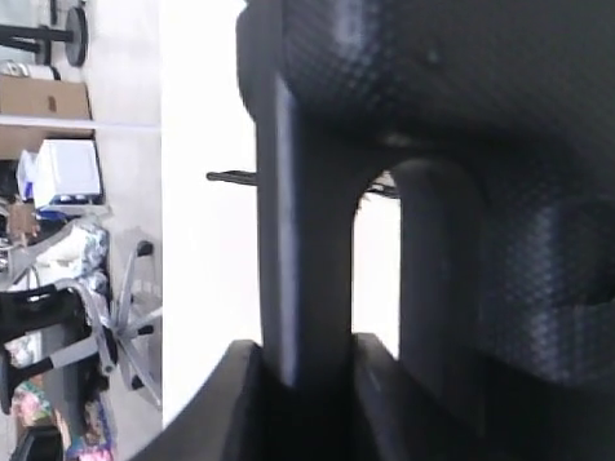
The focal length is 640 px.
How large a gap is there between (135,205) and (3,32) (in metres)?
1.45

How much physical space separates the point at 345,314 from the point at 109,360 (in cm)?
279.4

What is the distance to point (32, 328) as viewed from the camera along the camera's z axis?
273.7 cm

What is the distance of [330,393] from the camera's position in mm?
99

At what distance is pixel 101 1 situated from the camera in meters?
3.26

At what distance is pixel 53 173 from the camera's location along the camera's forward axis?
325.4cm

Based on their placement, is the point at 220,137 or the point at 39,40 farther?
the point at 39,40

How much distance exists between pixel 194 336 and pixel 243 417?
1.847 ft

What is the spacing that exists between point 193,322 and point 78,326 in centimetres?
242.7

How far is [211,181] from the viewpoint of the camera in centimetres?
58.6

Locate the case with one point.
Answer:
(489, 80)

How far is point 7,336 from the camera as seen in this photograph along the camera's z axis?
2770mm

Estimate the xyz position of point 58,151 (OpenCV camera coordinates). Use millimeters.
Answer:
(-1298, -411, 3286)

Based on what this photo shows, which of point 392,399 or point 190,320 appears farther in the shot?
point 190,320

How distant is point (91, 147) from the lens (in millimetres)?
3377

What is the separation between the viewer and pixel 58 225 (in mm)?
3454

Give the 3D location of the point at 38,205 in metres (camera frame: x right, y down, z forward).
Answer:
(-1.434, -0.131, 3.348)

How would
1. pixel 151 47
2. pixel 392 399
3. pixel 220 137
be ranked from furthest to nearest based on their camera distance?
pixel 151 47, pixel 220 137, pixel 392 399

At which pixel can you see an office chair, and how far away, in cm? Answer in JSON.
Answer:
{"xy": [120, 326], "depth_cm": 286.7}
